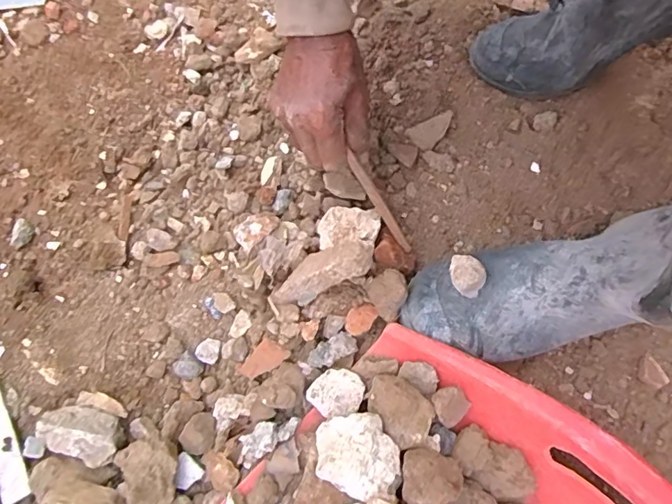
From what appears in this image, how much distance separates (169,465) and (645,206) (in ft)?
1.76

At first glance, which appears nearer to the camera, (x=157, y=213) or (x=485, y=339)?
(x=485, y=339)

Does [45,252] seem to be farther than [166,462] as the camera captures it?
Yes

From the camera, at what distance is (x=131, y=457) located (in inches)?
17.40

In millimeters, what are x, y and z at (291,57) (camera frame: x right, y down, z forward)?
(-39, -170, 435)

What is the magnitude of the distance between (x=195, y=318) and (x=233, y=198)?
132 millimetres

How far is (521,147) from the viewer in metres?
0.56

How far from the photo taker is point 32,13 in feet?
2.19

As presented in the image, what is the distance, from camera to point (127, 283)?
1.770 ft

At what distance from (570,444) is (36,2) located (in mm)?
811

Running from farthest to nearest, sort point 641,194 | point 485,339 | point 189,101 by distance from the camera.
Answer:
point 189,101 > point 641,194 > point 485,339

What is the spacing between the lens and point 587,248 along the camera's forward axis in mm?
409

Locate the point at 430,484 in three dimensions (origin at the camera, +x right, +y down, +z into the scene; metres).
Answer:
(0.071, 0.174, 0.372)

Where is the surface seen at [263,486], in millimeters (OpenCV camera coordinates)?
(-64, 206, 439)

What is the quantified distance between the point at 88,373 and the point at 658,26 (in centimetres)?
68.2

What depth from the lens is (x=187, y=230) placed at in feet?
1.79

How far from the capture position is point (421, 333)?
17.72 inches

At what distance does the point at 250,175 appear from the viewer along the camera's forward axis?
56.7 centimetres

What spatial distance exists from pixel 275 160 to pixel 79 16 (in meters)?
0.36

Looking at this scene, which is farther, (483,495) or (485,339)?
(485,339)

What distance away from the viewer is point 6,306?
536 mm

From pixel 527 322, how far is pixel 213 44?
49.4 cm

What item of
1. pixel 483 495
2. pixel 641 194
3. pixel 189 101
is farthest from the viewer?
pixel 189 101
